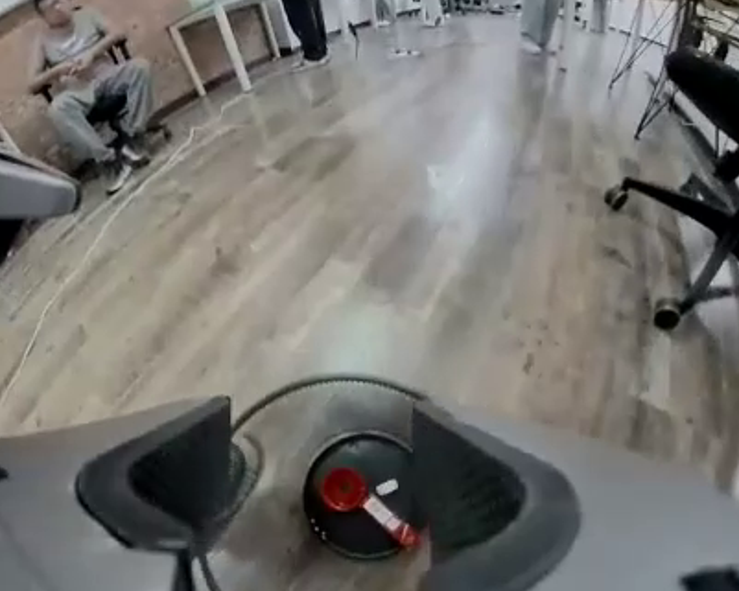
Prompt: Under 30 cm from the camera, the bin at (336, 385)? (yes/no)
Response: No

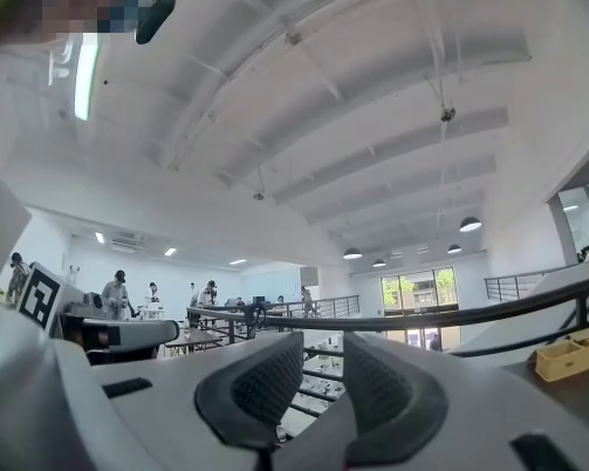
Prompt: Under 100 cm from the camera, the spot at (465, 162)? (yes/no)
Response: No

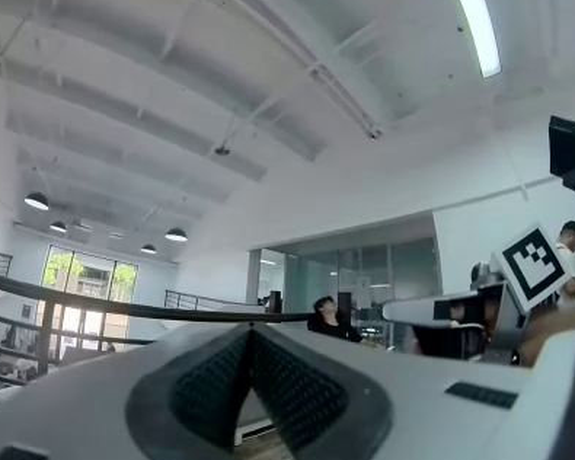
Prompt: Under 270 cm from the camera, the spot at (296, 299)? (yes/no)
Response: No

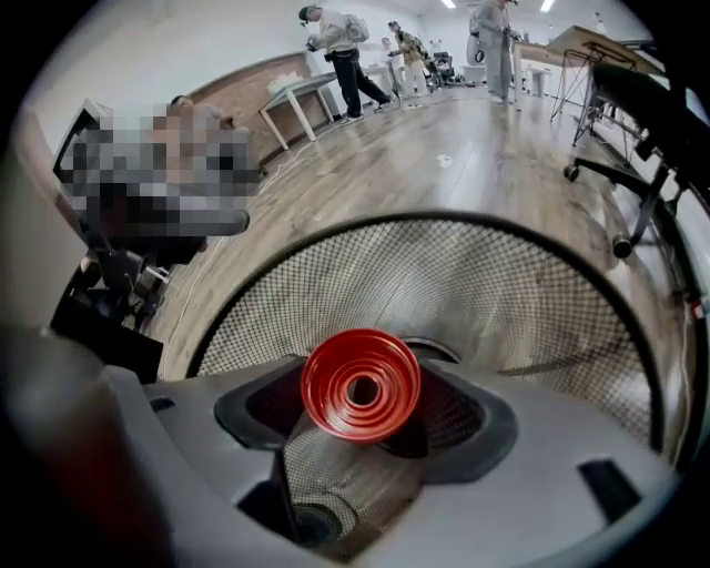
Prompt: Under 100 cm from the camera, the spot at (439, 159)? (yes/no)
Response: Yes

